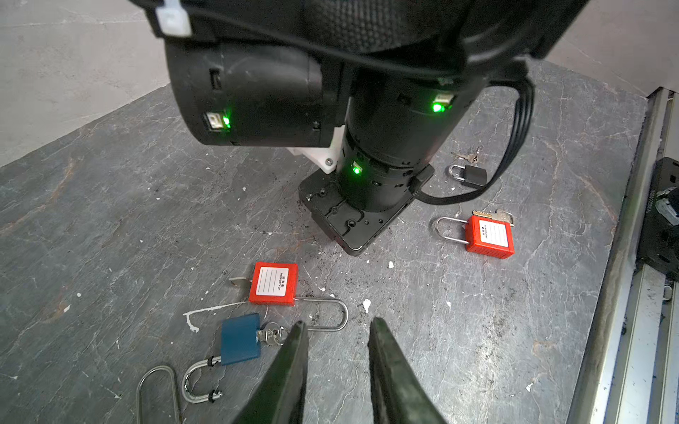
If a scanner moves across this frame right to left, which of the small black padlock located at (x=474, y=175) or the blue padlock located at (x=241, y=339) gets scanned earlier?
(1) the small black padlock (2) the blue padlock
(1) the small black padlock

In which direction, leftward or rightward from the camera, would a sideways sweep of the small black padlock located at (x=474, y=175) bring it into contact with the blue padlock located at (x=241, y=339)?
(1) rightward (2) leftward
(2) leftward

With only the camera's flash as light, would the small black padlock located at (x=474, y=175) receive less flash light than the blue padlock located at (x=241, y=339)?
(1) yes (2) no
(1) yes

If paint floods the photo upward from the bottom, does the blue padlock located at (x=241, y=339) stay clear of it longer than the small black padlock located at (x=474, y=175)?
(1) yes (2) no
(2) no

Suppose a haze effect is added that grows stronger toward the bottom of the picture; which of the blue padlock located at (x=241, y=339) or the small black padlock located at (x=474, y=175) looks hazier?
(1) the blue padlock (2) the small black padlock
(1) the blue padlock

